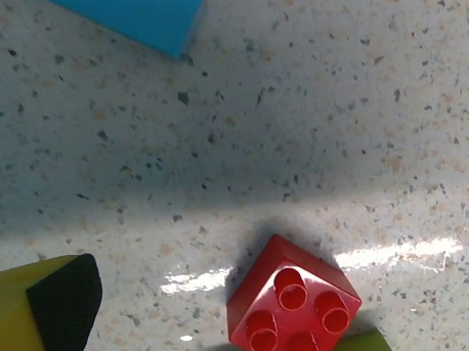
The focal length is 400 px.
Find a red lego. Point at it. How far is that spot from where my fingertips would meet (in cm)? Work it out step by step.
Where the fingertips would meet: at (289, 277), depth ~ 9.3 cm
Red lego: at (294, 305), depth ~ 12.1 cm
Ahead = object depth - fingertip depth = 12.1 - 9.3 = 2.8 cm
Right of the fingertips ~ 0.2 cm
Down from the fingertips ~ 1.9 cm
Distance = sqrt(ahead**2 + right**2 + down**2) = sqrt(2.8**2 + 0.2**2 + 1.9**2) = 3.4 cm
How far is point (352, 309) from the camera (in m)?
0.129
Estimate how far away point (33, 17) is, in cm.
11.8
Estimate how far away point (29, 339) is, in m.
0.069
